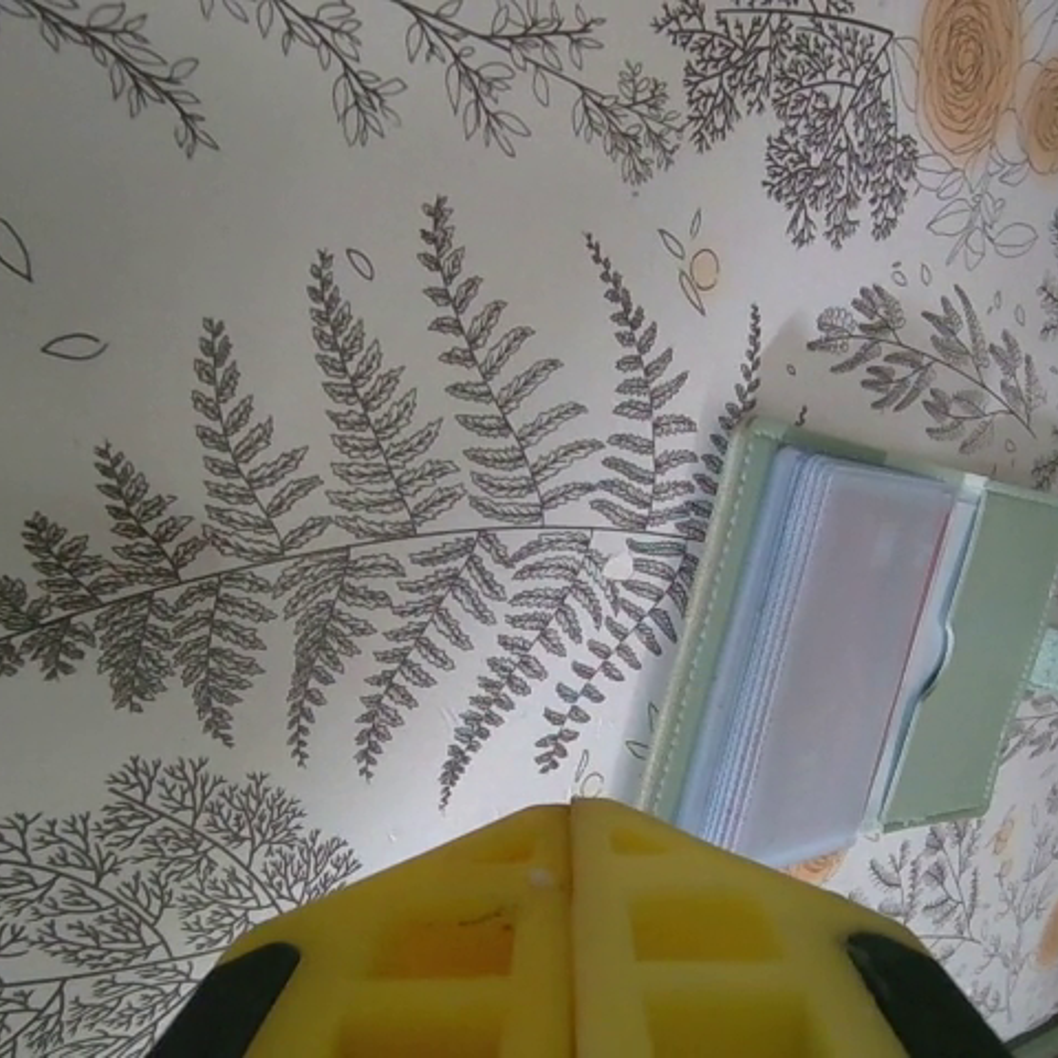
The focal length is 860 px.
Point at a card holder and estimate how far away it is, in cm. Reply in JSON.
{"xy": [990, 664], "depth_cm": 25.3}
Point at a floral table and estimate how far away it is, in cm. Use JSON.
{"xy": [287, 265], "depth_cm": 11.7}
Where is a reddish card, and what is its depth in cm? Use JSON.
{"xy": [869, 574], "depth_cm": 19.3}
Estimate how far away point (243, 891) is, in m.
0.136
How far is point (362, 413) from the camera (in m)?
0.128
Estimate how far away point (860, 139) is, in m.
0.176
